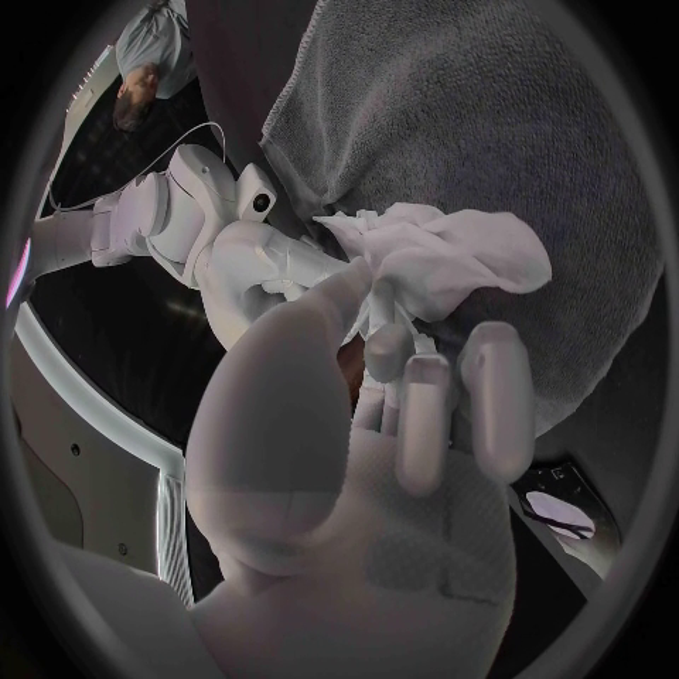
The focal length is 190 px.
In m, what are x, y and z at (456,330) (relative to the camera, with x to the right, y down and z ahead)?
(0.085, -0.006, 0.130)

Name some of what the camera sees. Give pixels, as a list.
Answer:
- crumpled white mask [467,258]

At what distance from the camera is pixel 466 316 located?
115mm

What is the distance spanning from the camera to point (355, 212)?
0.142 metres

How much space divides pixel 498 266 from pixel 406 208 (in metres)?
0.054

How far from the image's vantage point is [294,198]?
0.209 m

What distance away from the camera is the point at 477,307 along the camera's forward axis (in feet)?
0.323

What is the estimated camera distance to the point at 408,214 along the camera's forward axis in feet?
0.308

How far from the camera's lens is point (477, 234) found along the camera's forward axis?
0.062m

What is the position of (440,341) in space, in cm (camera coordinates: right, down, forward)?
(9.0, 0.1, 16.4)

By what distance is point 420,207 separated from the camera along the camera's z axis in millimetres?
83

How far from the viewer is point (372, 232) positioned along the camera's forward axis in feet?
0.447
